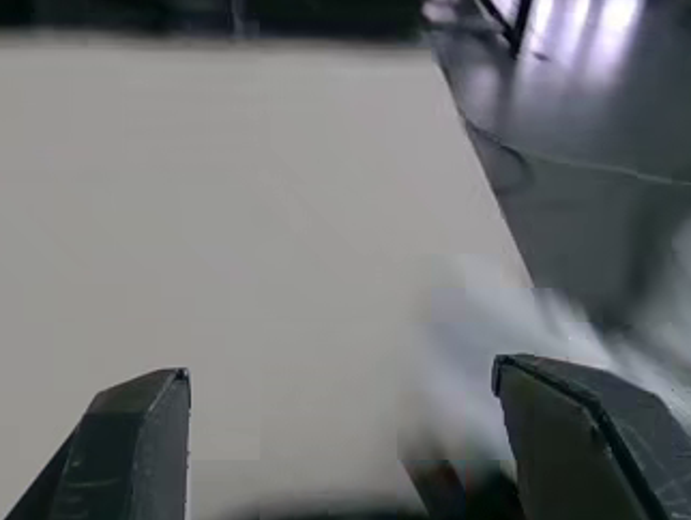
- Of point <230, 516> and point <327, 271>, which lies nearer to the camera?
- point <230, 516>
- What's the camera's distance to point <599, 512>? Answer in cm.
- 8 cm
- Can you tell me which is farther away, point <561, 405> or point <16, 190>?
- point <16, 190>
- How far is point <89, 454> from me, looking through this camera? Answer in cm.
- 7 cm
